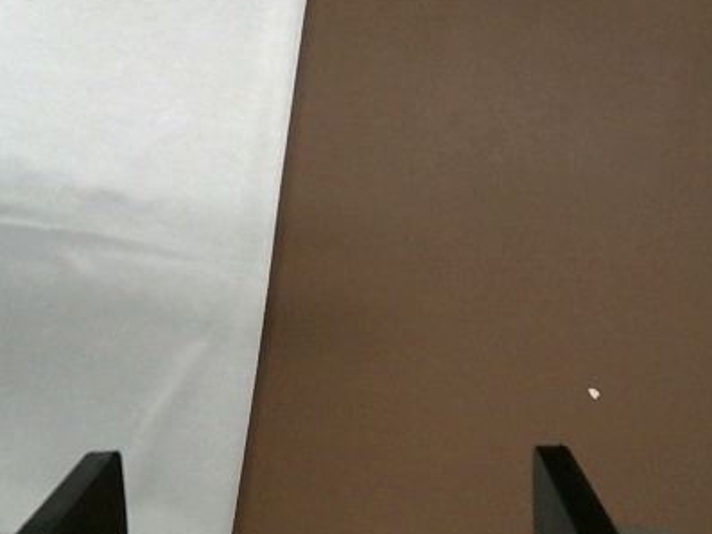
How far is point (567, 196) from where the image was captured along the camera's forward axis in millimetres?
580

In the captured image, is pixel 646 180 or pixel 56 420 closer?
pixel 646 180

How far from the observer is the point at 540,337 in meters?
0.599

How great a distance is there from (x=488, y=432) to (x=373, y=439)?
10.0 cm

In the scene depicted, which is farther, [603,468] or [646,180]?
[603,468]

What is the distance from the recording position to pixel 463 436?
0.615 m

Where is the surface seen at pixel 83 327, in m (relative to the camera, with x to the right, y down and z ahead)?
(-0.233, 0.051, 0.608)

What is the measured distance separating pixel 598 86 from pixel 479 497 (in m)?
0.369

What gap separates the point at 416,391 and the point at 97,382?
0.904 ft

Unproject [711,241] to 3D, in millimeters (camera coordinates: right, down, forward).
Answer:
(304, -22, 583)

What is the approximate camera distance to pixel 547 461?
14.3 cm

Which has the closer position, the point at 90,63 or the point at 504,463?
the point at 90,63

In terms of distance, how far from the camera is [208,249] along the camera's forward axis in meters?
0.594

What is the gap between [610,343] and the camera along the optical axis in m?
0.598

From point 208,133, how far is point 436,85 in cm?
19.5

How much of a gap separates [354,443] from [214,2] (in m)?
0.394

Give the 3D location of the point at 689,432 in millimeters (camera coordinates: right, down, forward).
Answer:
(291, 144, 608)

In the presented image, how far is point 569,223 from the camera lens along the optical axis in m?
0.584

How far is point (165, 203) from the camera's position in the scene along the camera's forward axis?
0.589 metres

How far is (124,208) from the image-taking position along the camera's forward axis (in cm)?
59.1

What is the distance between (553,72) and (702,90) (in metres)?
0.127
